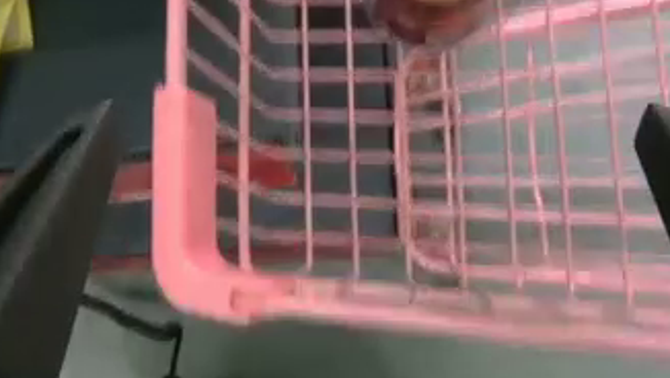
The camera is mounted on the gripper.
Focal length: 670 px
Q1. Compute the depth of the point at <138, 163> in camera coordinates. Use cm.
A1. It's roughly 47.5 cm from the lens.

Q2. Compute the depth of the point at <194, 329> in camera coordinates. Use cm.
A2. It's roughly 100.9 cm from the lens.

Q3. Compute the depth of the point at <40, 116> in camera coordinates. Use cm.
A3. It's roughly 50.7 cm from the lens.

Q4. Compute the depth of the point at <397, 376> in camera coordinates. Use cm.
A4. It's roughly 93.6 cm from the lens.

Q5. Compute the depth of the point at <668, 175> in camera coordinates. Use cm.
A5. It's roughly 11.2 cm from the lens.

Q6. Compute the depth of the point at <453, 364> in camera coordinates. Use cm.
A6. It's roughly 91.8 cm from the lens.

